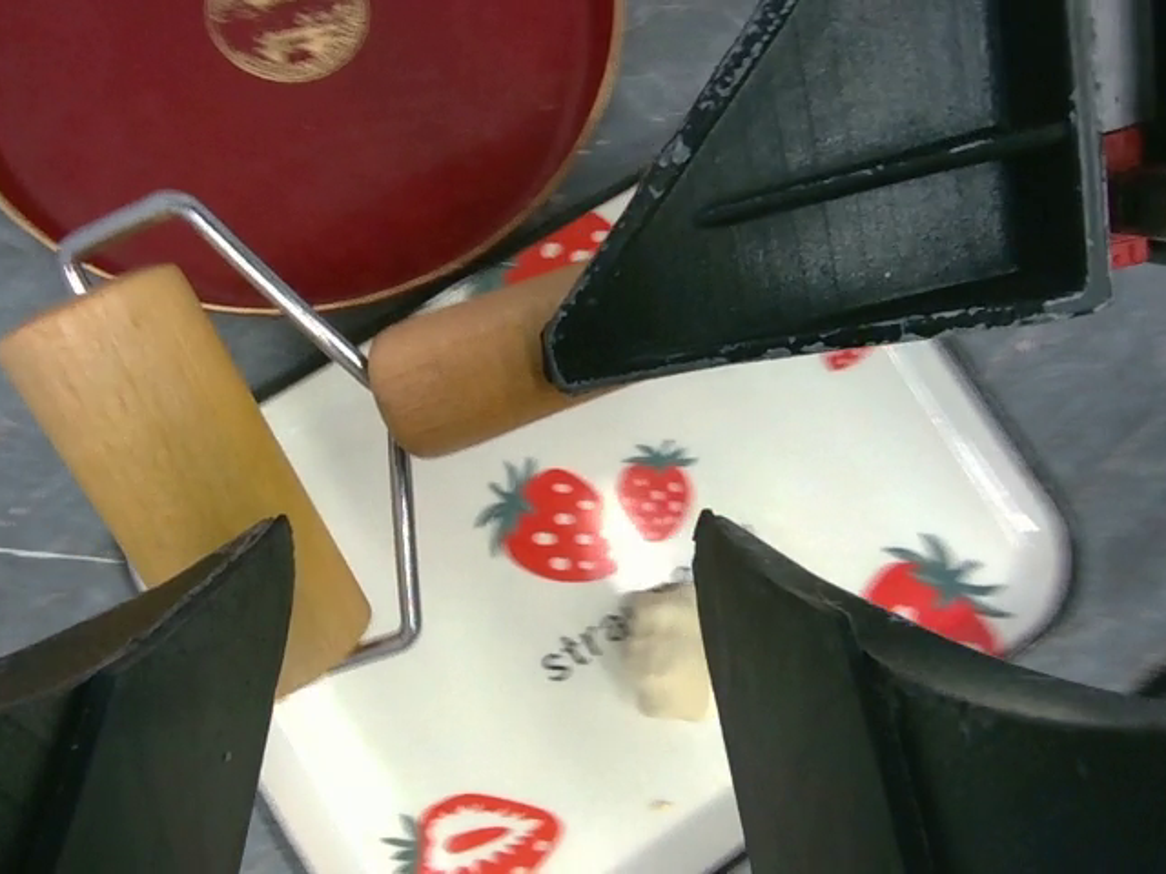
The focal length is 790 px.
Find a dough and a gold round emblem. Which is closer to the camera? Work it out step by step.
Dough: at (662, 647), depth ≈ 30.7 cm
Gold round emblem: at (286, 40), depth ≈ 35.8 cm
Compare the depths: 30.7 < 35.8
Closer: dough
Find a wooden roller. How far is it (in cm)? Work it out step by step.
Pixel: (121, 368)
Opposite edges: (113, 533), (276, 440)
Apparent size = √((276 − 113)² + (533 − 440)²) = 188 px
Actual size ≈ 3.7 cm
Distance = focal length × actual size / apparent size = 790 × 3.7 / 188 = 15.5 cm
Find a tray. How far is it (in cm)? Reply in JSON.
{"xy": [469, 754], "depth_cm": 32.4}
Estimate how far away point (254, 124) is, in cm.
35.1
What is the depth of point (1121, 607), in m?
0.359
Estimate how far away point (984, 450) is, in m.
0.356
